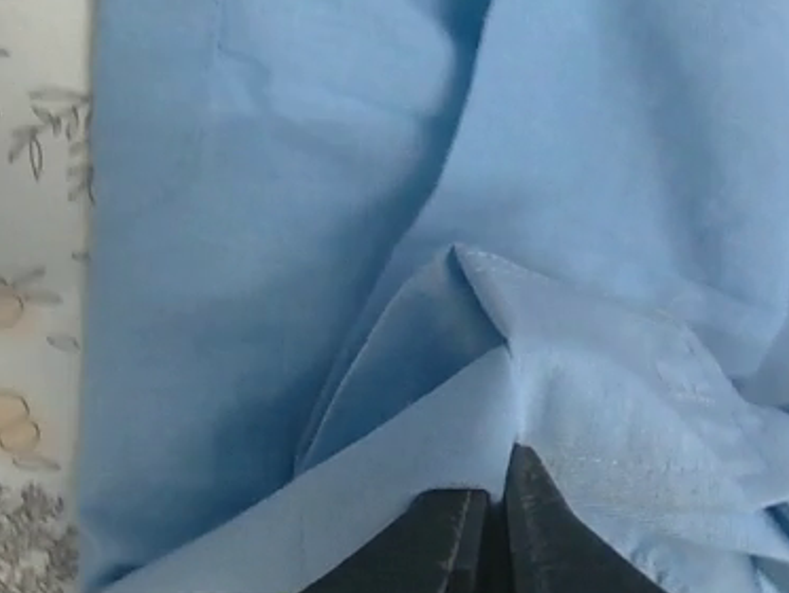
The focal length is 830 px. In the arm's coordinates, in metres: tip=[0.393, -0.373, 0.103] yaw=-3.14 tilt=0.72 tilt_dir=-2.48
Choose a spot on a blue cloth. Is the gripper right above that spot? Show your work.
Blue cloth: pixel (485, 140)
Going straight down, the gripper lands at: (313, 313)
Error right in the image ~ 0.047 m
Error up in the image ~ 0.039 m
Image right, in the arm's axes = (cos(yaw), sin(yaw)) = (cos(-3.14), sin(-3.14)) = (-1.000, -0.002)
Image up, in the arm's axes = (-sin(yaw), cos(yaw)) = (0.002, -1.000)
Move = error right * image right + error up * image up = 0.047 * (-1.000, -0.002) + 0.039 * (0.002, -1.000) = (-0.047, -0.039) m
New position = tip + move = (0.393, -0.373) + (-0.047, -0.039) = (0.346, -0.412) m
Distance to move = sqrt((-0.047)**2 + (-0.039)**2) = 0.061 m
Lined up (within 0.02 m)? 0.061 >= 0.02, so no
